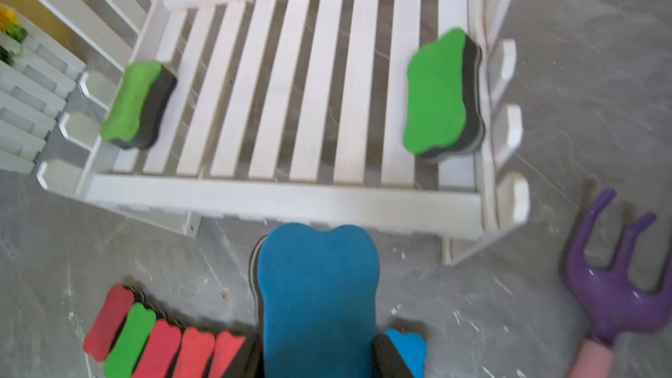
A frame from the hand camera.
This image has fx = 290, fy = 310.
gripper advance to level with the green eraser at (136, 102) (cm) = 17.3
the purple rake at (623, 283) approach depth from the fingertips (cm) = 12.0
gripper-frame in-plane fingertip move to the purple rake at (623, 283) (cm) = 25.3 to the right and 8.8 down
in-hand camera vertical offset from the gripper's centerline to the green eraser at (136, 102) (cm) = 3.6 up
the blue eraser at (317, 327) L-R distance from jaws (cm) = 0.1 to the right
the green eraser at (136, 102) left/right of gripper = left
